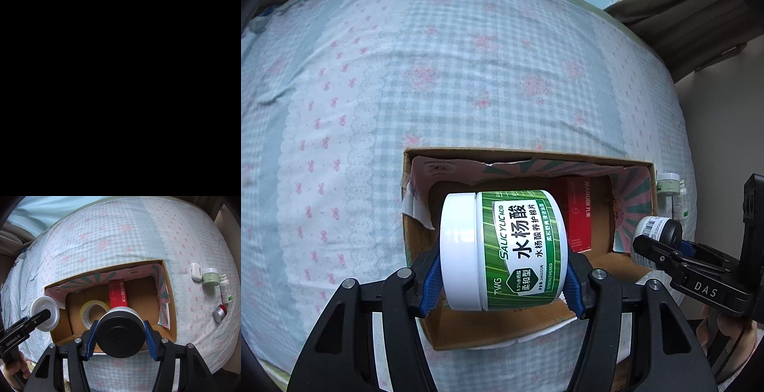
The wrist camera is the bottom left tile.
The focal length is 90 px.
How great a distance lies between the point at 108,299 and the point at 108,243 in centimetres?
19.2

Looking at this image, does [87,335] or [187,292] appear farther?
[187,292]

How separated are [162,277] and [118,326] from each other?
141 millimetres

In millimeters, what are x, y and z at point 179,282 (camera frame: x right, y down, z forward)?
(181, -53, 237)

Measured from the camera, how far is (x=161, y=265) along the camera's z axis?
161mm

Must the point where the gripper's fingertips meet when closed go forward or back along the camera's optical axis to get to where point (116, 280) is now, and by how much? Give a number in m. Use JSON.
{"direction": "forward", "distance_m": 0.101}

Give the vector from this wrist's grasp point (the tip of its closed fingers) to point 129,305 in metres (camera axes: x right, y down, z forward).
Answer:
(0.024, -0.021, 0.130)

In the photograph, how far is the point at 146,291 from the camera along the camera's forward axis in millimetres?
252

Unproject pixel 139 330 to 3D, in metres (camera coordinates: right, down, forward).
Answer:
(0.019, 0.030, 0.087)

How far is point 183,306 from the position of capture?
234mm

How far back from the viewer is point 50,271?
323mm

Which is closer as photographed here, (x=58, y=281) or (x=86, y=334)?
(x=86, y=334)

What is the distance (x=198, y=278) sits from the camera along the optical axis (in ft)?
0.690

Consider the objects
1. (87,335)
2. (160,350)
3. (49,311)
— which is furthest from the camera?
(49,311)

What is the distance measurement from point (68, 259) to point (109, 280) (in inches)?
8.82

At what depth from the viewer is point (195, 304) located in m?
0.225

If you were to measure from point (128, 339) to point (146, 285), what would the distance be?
0.642 feet

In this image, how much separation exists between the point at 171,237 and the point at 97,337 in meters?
0.359

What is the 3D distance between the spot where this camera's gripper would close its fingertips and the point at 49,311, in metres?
0.136

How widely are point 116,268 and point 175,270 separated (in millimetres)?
191

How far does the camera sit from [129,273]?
201mm

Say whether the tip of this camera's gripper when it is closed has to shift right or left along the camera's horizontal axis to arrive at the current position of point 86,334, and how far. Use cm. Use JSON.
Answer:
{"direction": "left", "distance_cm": 3.6}

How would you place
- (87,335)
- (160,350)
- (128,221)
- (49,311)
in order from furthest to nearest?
1. (128,221)
2. (49,311)
3. (87,335)
4. (160,350)

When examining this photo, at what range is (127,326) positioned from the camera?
0.279 ft

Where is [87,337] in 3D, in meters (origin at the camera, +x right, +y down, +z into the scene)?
(-0.032, 0.037, 0.080)

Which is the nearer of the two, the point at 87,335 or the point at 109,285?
the point at 87,335

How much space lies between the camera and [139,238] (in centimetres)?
25.6
